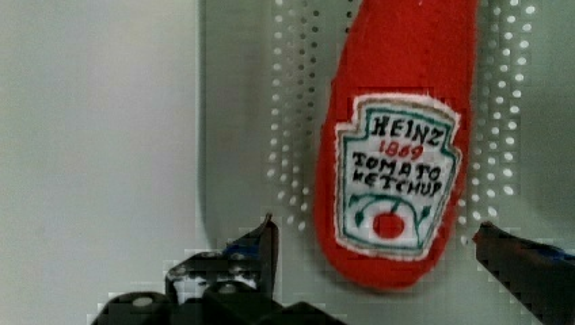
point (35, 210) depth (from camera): 0.216 m
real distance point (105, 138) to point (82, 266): 0.067 m
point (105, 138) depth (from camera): 0.224 m
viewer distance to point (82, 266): 0.215 m
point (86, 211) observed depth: 0.219 m
